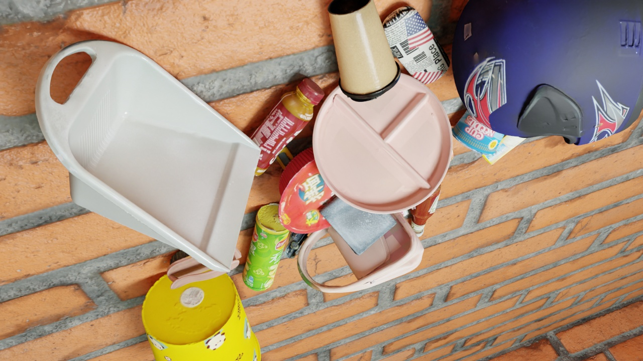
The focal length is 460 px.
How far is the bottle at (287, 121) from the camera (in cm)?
72.0
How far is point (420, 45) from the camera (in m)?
0.686
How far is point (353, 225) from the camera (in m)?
0.834
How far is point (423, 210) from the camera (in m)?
1.027
